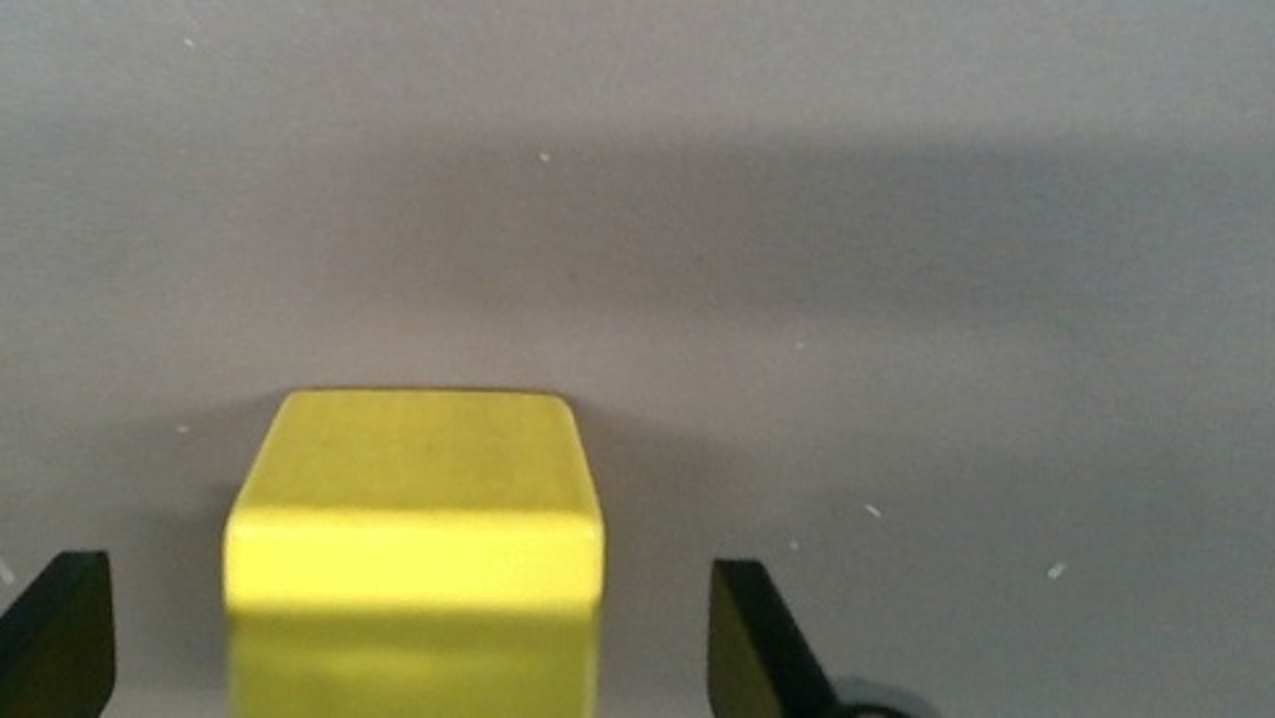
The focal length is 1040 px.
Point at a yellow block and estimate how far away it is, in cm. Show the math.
Position in the image: (414, 532)
Endpoints: (229, 614), (598, 618)
Apparent span = √((598 − 229)² + (618 − 614)²) = 369 px
Actual span ≈ 4.9 cm
Depth = focal length × actual span / apparent span = 1040 × 4.9 / 369 = 13.8 cm
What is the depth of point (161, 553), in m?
0.187
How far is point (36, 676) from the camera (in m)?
0.125
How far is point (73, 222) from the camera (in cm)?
17.5
